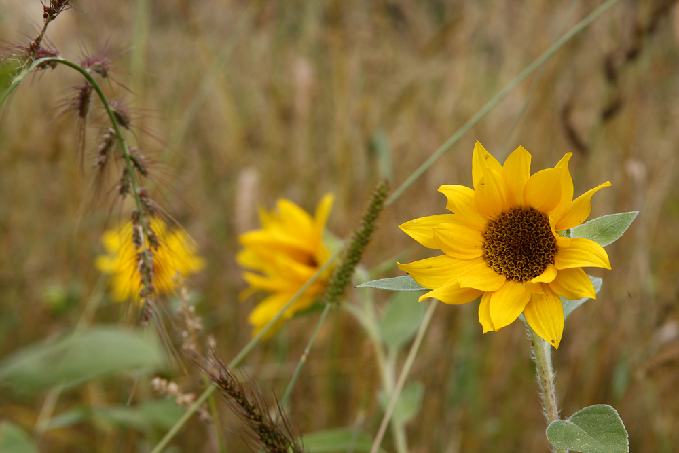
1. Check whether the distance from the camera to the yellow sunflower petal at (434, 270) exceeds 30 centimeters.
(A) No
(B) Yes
(A) No
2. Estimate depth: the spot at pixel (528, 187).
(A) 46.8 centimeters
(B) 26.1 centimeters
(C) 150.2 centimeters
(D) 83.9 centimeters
(B) 26.1 centimeters
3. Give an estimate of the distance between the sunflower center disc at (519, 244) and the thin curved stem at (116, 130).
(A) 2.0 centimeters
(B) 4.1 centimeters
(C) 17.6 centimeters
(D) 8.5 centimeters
(C) 17.6 centimeters
